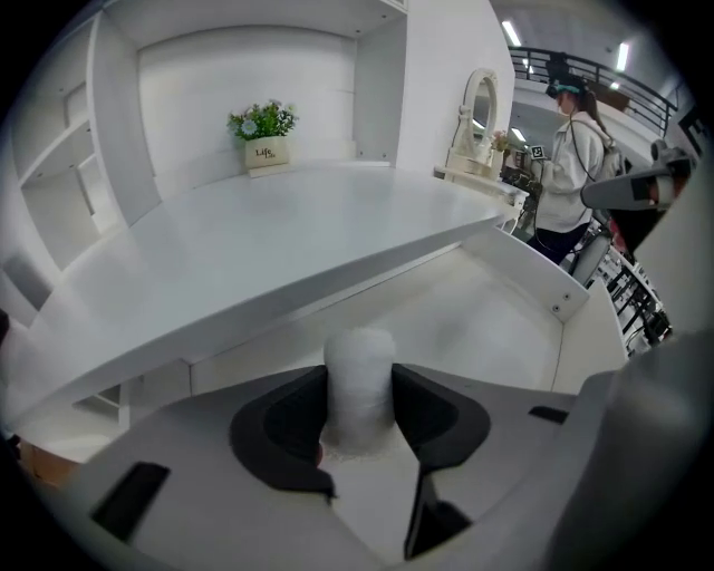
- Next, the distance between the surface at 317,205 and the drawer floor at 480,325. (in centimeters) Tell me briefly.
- The straight-line distance between the surface at 317,205 and the drawer floor at 480,325 is 24.1cm.
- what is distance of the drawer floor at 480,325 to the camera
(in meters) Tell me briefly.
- The drawer floor at 480,325 appears at a camera distance of 0.195m.
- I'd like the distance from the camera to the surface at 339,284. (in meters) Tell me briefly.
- From where the picture was taken, the surface at 339,284 is about 0.078m away.
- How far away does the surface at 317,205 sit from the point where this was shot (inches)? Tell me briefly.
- The surface at 317,205 has a depth from the camera of 5.4in.
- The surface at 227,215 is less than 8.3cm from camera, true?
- no
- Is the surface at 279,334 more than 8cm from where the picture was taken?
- yes
